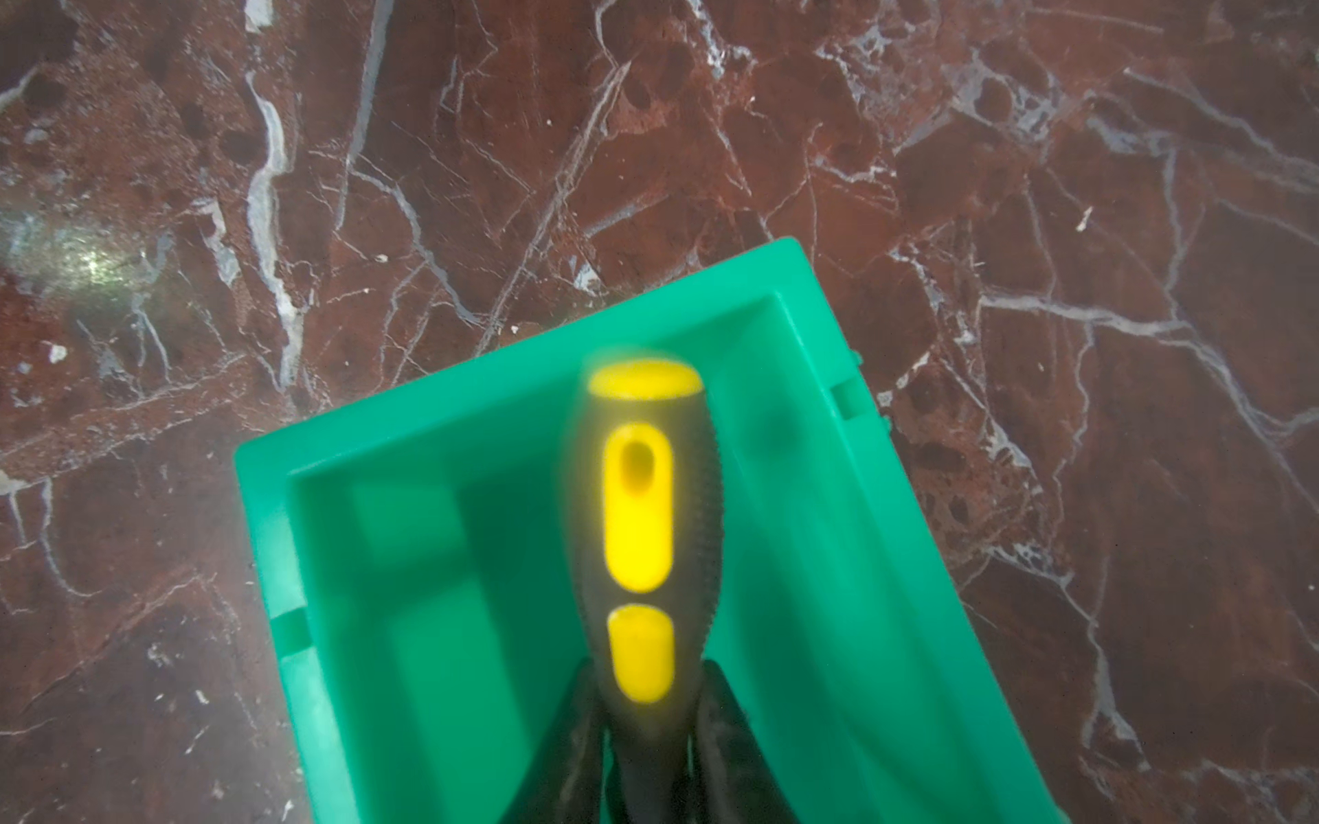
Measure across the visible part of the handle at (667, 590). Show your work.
Real size ≈ 2.3 cm
Edge pixels: (576, 590), (718, 590)
Apparent size = 718 - 576 = 142 px
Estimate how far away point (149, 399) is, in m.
0.167
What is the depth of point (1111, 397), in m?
0.175
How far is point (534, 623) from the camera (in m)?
0.156
